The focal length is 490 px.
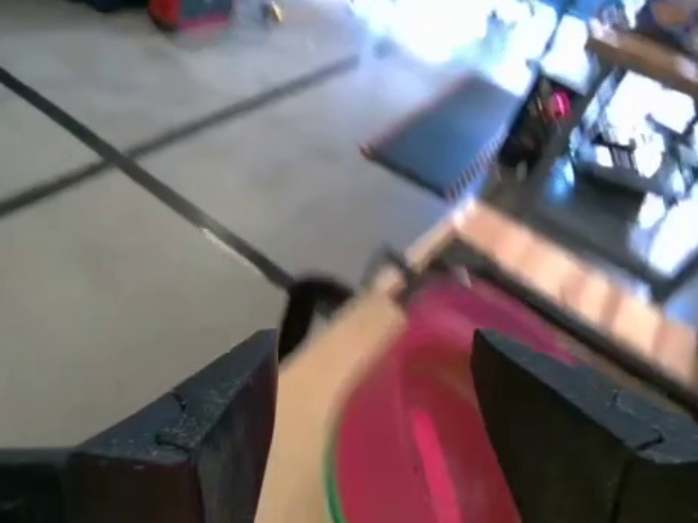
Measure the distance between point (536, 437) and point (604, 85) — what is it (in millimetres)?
1966

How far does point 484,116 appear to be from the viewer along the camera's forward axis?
2.849 metres

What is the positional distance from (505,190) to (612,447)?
2.373 metres

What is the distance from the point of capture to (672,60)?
1.551 metres

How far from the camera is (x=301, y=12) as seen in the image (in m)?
3.361

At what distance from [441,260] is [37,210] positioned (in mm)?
1414

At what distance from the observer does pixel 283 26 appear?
3091 millimetres

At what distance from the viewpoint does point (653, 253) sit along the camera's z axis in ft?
6.102

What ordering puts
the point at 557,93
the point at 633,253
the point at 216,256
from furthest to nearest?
the point at 557,93
the point at 633,253
the point at 216,256

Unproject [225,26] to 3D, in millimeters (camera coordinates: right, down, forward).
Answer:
(-724, -1376, 2857)

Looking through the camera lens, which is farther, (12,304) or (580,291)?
(12,304)

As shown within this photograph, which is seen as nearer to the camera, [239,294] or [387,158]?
[239,294]

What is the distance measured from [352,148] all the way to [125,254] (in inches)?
45.20

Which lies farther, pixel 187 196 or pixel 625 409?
pixel 187 196

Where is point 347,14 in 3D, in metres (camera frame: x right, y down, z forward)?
(-0.016, -1.794, 3.578)

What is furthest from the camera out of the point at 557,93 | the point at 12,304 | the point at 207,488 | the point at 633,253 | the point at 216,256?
the point at 557,93

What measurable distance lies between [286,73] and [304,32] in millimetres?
681

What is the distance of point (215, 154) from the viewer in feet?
6.291

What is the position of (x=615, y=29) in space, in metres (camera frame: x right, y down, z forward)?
(0.891, -0.778, 1.677)

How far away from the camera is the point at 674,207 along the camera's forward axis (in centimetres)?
221.6

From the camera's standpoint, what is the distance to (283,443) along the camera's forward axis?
0.724ft

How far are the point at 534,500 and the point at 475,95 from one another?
3224 mm

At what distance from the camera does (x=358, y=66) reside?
9.574ft
